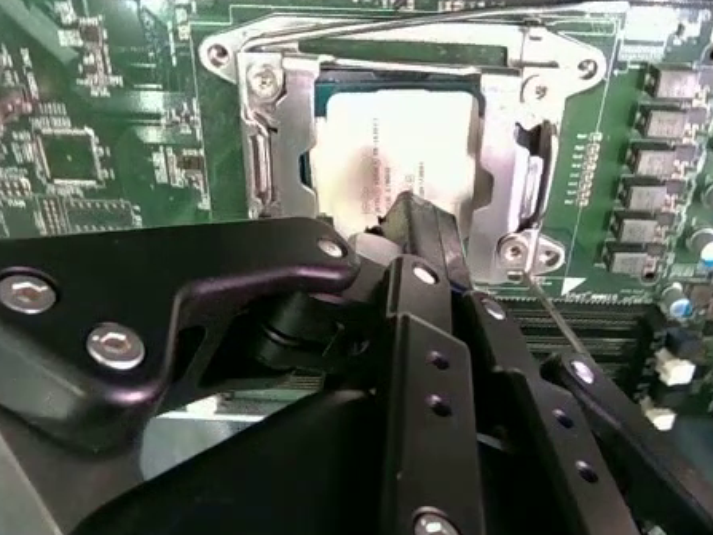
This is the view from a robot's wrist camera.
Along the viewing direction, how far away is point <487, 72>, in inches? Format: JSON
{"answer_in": 6.1}

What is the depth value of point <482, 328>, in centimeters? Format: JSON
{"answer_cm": 11.3}

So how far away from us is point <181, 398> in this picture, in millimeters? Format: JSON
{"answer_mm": 95}

